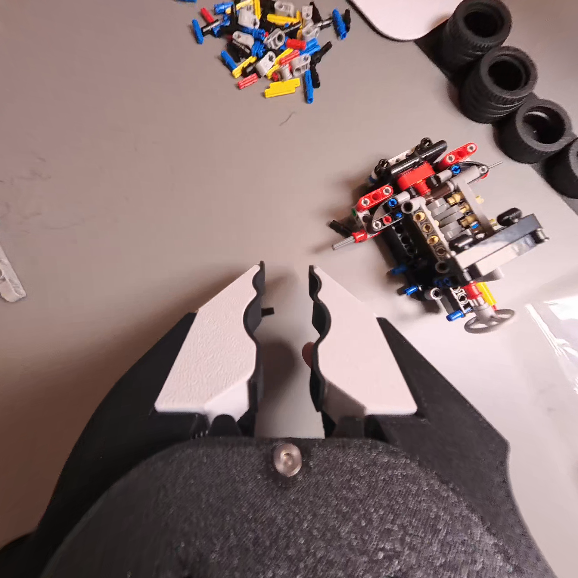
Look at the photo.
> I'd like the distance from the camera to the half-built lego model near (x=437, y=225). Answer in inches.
Approximately 5.8 inches.
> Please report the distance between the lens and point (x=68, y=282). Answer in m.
It's 0.167 meters away.
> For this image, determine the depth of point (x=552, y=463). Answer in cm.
Looks like 16.0 centimeters.
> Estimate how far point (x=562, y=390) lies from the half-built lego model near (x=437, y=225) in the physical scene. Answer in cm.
Roughly 14.6 centimeters.
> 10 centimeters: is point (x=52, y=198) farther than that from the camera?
Yes.
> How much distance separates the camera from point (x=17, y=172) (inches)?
It's roughly 6.9 inches from the lens.
